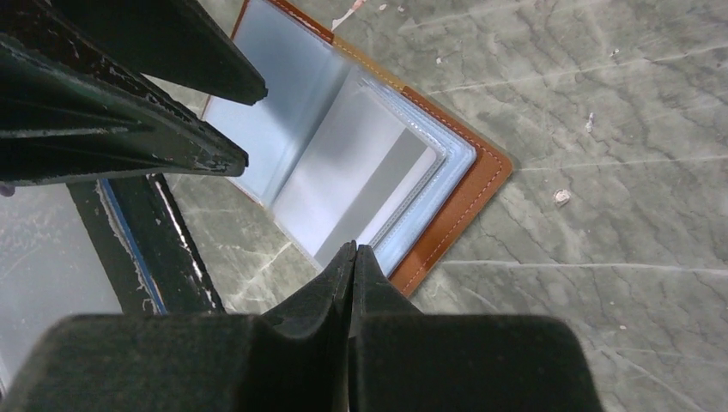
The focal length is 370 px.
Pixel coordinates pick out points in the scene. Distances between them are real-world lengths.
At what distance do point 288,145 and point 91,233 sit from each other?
0.801ft

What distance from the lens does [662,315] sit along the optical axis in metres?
0.137

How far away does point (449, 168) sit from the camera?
154 millimetres

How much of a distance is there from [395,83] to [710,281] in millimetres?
140

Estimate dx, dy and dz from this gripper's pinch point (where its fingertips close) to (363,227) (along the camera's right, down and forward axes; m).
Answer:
(0.002, -0.007, 0.030)

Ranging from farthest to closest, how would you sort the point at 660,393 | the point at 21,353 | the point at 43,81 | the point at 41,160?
the point at 21,353 → the point at 660,393 → the point at 41,160 → the point at 43,81

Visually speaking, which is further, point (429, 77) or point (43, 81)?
point (429, 77)

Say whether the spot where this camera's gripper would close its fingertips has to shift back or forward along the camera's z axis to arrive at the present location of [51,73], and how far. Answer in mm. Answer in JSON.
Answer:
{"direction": "back", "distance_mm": 55}

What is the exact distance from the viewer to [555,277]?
15.3 centimetres

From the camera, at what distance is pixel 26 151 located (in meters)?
0.121

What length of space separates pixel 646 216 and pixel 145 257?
1.060 ft

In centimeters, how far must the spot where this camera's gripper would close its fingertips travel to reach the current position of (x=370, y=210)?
3.1

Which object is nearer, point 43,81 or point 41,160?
point 43,81

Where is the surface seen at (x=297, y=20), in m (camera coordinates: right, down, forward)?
(-0.035, -0.087, 0.176)

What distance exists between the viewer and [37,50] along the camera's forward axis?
0.088 metres

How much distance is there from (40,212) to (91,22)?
1.071 feet

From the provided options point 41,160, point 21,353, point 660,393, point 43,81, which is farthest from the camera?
point 21,353

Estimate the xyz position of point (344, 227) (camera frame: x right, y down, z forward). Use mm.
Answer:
(-13, 11, 184)

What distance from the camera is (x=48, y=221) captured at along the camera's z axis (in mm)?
358

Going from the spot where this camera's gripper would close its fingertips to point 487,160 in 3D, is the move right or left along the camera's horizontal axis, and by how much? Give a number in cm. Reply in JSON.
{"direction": "right", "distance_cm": 5.3}

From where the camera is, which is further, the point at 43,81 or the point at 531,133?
the point at 531,133

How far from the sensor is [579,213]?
0.472 ft

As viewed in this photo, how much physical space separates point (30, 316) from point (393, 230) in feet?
1.635

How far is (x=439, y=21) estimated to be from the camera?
0.155 meters

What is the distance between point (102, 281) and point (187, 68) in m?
0.271

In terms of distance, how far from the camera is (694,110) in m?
0.122

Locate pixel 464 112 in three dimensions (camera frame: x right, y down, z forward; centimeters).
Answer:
(4.0, -3.9, 15.7)
